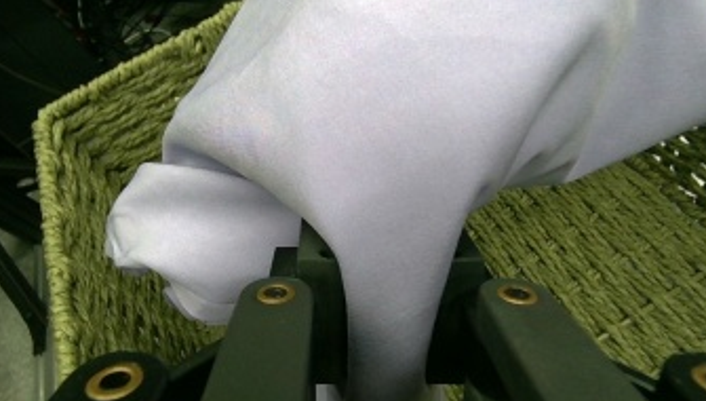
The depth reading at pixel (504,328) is 3 inches.
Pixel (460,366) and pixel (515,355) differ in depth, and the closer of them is pixel (515,355).
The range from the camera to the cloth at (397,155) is 3 inches.
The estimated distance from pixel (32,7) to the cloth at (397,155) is 56 inches.
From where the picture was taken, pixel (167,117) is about 9 inches away.
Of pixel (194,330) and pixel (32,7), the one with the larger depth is pixel (32,7).
